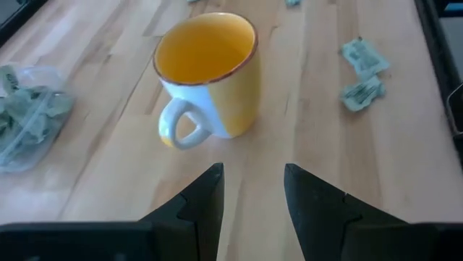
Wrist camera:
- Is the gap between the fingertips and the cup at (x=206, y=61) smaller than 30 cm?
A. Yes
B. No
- A
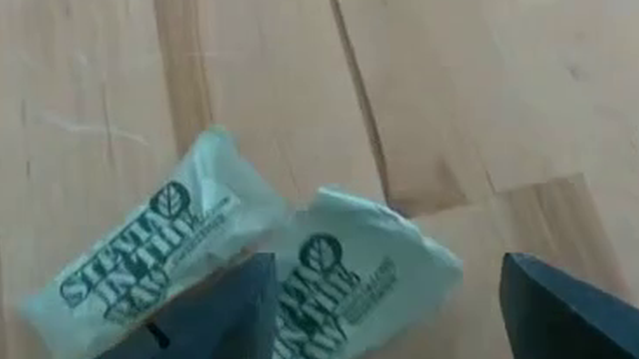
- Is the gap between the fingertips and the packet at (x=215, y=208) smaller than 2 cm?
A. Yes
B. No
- B
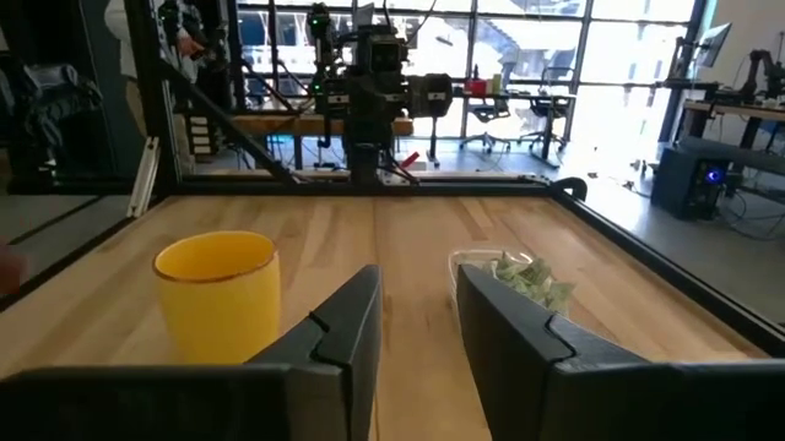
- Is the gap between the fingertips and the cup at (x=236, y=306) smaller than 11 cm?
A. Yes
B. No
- B
